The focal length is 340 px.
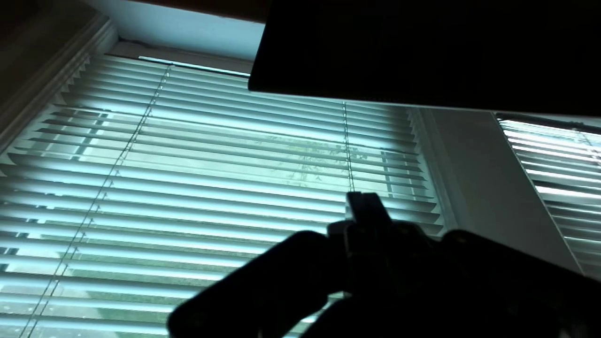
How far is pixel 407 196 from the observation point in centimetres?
52.3

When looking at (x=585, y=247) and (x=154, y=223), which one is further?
(x=585, y=247)

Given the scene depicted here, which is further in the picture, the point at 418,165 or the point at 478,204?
the point at 418,165

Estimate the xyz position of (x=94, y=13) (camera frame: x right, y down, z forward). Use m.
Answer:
(-0.394, -0.299, 0.653)

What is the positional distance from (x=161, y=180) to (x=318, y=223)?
0.216 meters

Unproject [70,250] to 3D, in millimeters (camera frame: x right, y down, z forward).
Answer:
(-250, 86, 372)

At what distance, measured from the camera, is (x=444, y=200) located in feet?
1.626

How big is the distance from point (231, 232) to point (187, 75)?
33.3 centimetres

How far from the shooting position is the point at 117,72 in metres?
0.588

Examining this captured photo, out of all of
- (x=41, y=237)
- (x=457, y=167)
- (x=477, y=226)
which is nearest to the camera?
(x=41, y=237)

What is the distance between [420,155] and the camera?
1.890 ft

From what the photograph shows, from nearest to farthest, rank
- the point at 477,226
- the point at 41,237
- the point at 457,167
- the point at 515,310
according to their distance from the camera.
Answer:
the point at 515,310 → the point at 41,237 → the point at 477,226 → the point at 457,167

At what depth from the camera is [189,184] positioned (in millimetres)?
460

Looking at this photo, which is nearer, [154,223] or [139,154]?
[154,223]

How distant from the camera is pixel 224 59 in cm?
69.9

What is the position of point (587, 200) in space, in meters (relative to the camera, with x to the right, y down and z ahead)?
(0.473, 0.049, 0.572)

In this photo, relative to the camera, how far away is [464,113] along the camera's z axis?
63.8 cm

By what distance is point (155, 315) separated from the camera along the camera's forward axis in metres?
0.351

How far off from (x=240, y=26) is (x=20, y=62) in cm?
36.1

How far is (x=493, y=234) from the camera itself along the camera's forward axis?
45.8 cm

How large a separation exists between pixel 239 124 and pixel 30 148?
28.2 cm

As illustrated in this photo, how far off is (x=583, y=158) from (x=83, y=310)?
825 mm

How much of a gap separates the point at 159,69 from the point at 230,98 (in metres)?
0.141
